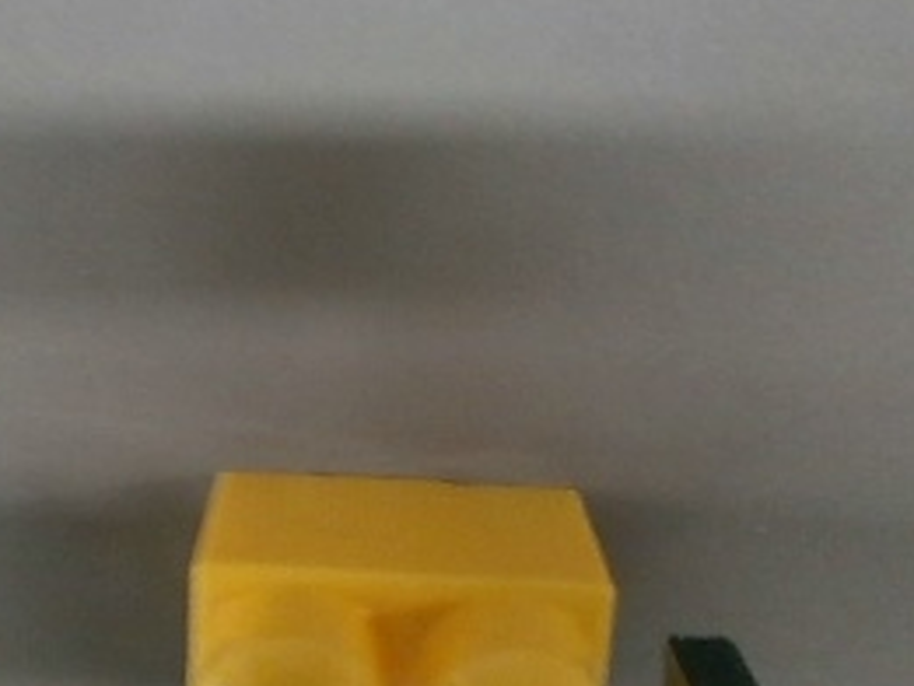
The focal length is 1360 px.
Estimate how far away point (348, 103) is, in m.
0.227
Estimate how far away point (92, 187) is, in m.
0.229
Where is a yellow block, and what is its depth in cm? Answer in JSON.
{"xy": [397, 645], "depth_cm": 20.4}
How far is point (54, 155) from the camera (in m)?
0.228
